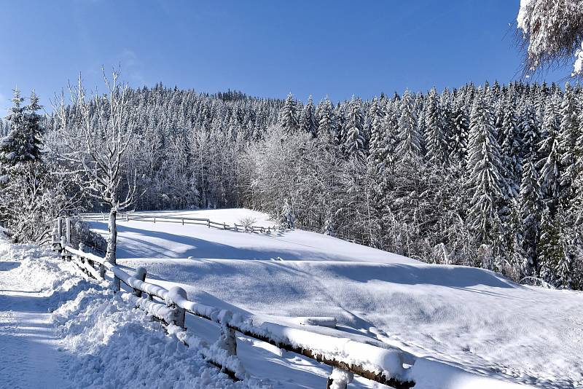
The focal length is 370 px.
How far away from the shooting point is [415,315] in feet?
50.3

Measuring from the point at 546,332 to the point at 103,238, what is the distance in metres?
22.7

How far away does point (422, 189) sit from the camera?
41.7 meters

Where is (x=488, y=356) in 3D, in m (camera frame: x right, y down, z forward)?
(6.86, 5.64, 12.84)

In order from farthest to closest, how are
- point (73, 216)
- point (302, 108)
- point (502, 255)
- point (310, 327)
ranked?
point (302, 108) → point (502, 255) → point (73, 216) → point (310, 327)

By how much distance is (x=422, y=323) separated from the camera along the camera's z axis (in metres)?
14.9

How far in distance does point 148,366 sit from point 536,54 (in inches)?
218

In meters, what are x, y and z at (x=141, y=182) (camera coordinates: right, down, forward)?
(-27.97, -2.23, 68.56)

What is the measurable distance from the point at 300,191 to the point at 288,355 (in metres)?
39.2

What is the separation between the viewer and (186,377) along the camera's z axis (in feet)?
13.2

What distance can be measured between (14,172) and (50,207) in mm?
5512

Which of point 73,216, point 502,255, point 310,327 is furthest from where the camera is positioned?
point 502,255

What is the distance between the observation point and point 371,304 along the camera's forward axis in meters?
15.8

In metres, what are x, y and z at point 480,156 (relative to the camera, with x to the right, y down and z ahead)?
(18.31, -3.63, 35.72)

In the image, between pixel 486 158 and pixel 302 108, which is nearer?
pixel 486 158

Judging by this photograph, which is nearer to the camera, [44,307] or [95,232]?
[44,307]

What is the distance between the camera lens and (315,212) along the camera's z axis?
1806 inches

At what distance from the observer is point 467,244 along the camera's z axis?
3544 cm

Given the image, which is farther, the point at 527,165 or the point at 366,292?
the point at 527,165

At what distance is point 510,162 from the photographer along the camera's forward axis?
3844 cm

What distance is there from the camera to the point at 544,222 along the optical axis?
34.0 metres

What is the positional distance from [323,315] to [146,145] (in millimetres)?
65590

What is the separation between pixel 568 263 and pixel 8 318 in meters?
38.1
